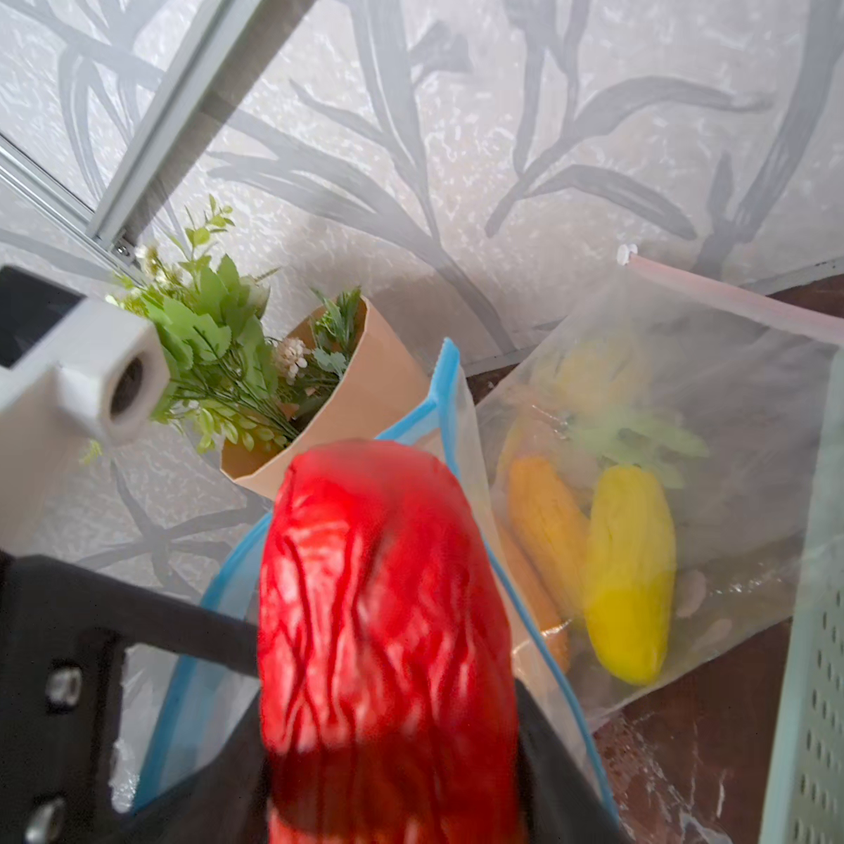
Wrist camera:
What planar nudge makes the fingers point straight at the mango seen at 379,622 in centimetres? 0.2 to the left / 2.9 up
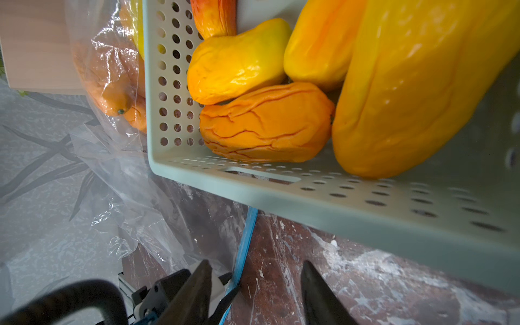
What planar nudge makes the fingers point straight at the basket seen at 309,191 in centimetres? 2.7 to the right / 3.5 up
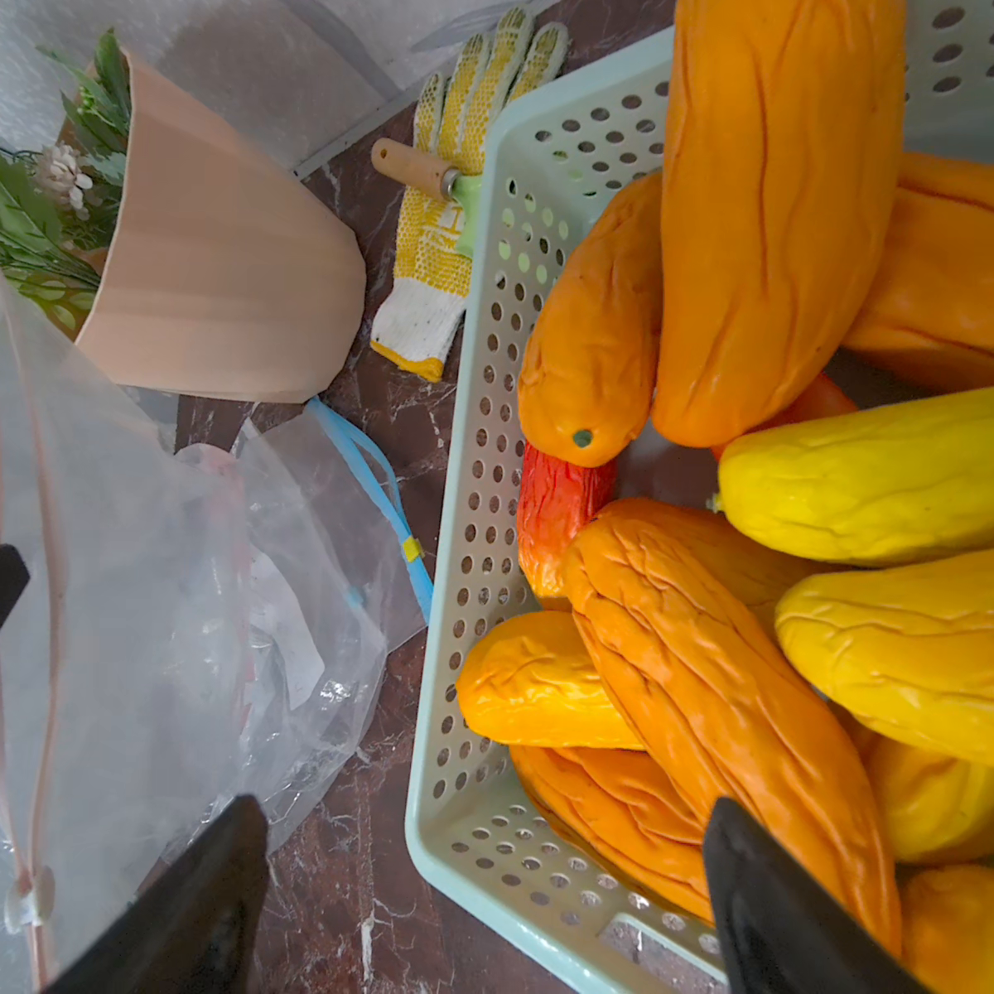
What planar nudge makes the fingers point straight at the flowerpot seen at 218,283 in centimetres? 16.8 to the left / 4.5 up
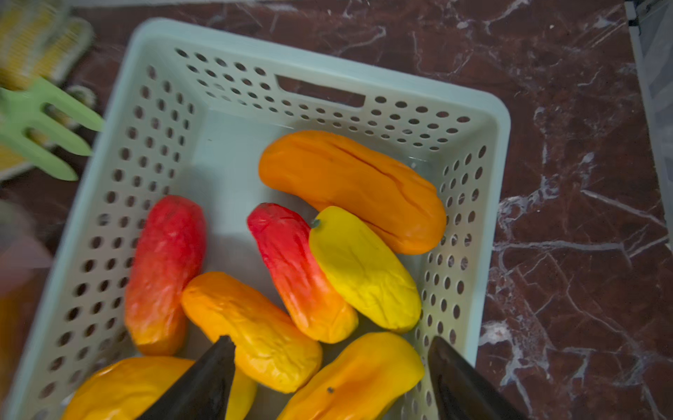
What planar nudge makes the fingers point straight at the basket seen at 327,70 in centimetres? 0.3 to the left / 9.6 up
